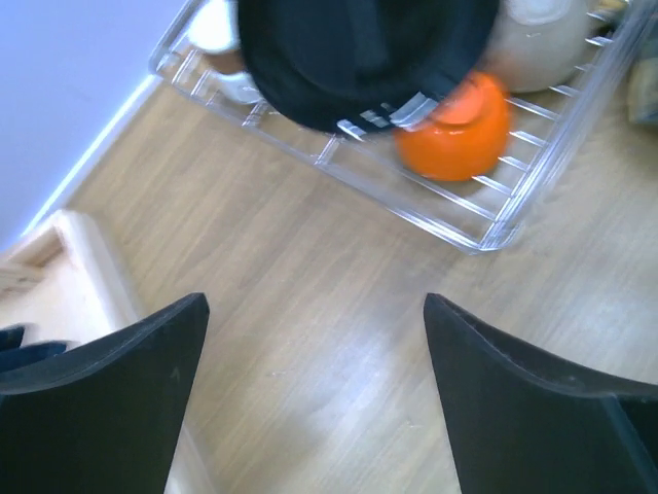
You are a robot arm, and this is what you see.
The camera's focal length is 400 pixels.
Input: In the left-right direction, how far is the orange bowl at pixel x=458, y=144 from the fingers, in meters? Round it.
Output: right 0.12
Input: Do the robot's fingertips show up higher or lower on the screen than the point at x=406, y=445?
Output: higher
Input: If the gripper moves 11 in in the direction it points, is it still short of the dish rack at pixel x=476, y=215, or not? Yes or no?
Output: no
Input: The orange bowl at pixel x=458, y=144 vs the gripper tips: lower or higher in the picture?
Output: higher
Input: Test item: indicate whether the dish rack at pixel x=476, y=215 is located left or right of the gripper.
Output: right
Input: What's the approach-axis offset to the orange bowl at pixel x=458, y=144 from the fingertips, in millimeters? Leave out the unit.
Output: 229
